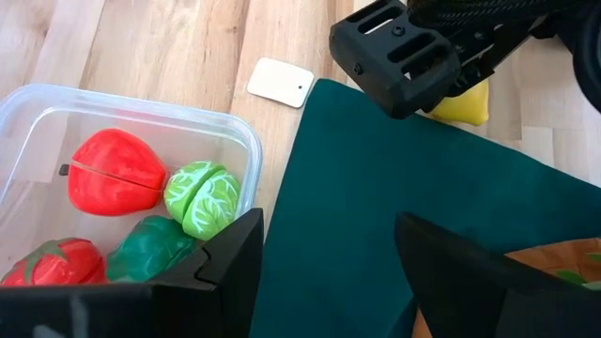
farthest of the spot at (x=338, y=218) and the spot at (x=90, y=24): The spot at (x=90, y=24)
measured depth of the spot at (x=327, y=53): 26 cm
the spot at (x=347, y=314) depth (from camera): 21 cm
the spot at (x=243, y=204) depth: 17 cm
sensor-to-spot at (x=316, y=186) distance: 23 cm
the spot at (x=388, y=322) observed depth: 20 cm
